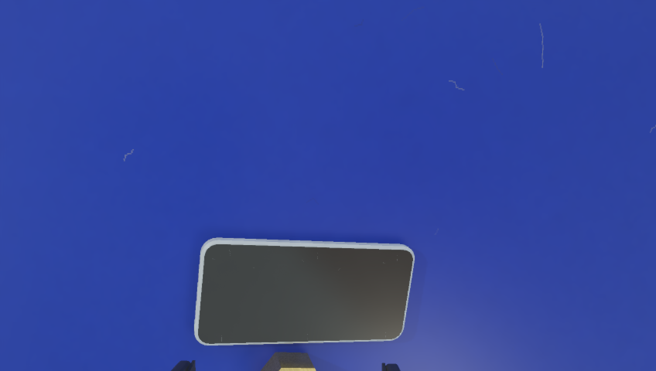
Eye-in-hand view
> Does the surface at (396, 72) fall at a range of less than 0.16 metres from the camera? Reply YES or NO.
NO
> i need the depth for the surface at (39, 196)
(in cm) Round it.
~29 centimetres
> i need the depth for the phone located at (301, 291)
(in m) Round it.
~0.34 metres
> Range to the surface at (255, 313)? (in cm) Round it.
~33 centimetres
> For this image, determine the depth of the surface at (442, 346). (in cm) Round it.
~39 centimetres
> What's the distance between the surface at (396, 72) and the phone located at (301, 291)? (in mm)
~153 millimetres
